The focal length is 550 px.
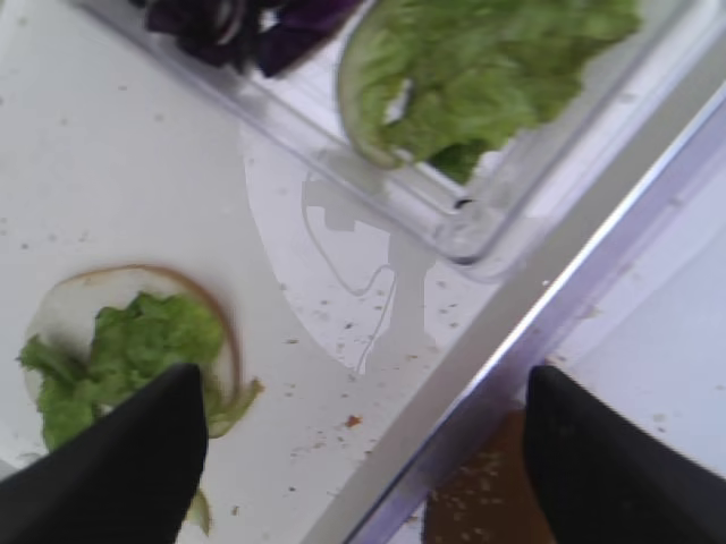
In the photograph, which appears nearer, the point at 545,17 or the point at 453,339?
the point at 545,17

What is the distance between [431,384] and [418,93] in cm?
12.8

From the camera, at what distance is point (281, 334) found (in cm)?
25.0

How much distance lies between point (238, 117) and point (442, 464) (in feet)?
0.593

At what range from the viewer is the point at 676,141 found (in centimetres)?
21.2

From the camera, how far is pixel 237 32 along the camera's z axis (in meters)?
0.202

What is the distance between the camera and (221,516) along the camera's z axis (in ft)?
0.920

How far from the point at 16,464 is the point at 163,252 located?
0.476 ft

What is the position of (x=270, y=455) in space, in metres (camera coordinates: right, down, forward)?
(-0.046, 0.097, 0.268)

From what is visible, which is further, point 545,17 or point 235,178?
point 235,178

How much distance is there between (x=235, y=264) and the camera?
0.243 meters

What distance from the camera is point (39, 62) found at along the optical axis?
0.226m

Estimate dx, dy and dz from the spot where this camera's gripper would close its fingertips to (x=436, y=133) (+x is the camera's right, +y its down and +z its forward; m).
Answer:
(0.025, -0.077, 0.079)

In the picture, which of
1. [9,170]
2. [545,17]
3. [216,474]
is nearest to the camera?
[545,17]

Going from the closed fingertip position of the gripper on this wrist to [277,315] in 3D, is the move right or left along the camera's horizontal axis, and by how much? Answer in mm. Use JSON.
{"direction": "left", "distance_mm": 40}

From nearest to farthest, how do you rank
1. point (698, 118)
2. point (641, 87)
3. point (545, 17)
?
point (641, 87), point (545, 17), point (698, 118)

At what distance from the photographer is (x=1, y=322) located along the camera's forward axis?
10.24 inches

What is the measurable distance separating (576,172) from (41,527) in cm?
15.7

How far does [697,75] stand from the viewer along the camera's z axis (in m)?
0.197

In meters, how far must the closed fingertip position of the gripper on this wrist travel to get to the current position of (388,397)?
0.140

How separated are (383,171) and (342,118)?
2.8 cm

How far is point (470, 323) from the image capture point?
24.1 cm

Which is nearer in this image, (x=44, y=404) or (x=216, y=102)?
(x=216, y=102)

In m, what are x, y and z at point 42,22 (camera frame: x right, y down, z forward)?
(-0.129, -0.093, 0.222)

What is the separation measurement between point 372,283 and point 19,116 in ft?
0.537

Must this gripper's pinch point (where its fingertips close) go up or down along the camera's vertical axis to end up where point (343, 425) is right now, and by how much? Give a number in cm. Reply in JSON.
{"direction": "down", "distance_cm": 4.7}

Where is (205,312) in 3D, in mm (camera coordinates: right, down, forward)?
(-68, 24, 235)
